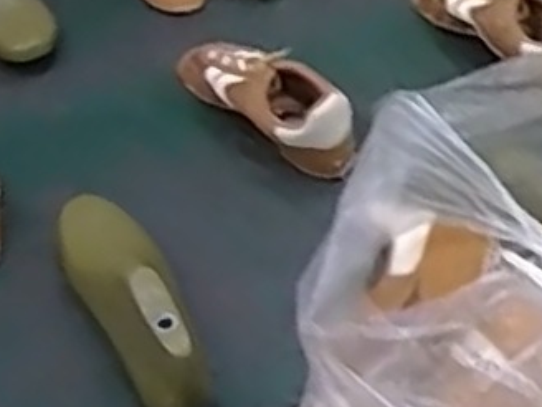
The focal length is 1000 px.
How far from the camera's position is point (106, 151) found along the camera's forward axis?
37.23 inches

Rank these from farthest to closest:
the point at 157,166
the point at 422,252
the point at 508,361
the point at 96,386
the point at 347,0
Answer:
the point at 347,0 > the point at 157,166 > the point at 96,386 > the point at 422,252 > the point at 508,361

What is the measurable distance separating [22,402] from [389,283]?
1.136ft

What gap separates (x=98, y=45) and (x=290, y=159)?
26.8 centimetres

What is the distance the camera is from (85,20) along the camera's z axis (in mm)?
1096

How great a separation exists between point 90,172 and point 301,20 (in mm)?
334

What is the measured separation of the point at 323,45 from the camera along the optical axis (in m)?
1.10

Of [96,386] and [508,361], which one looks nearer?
[508,361]

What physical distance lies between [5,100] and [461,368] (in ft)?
2.18

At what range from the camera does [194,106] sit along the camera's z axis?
0.99 metres

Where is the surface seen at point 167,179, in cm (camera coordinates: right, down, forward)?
(-9.8, -2.3, 94.4)

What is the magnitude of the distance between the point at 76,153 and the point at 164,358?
1.032 ft

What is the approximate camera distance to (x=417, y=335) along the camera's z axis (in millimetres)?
486

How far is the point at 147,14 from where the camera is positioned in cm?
113.5

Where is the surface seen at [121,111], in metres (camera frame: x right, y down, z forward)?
(-0.148, -0.091, 0.977)

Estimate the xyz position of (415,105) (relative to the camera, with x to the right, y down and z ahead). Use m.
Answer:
(0.080, -0.055, 0.568)

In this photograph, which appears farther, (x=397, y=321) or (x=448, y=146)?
(x=448, y=146)

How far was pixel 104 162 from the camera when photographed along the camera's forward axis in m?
0.94

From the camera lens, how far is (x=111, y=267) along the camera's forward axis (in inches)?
30.38

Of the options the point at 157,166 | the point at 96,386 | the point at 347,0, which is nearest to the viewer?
the point at 96,386

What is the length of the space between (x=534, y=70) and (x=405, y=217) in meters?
0.14

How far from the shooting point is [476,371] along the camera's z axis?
0.48 m
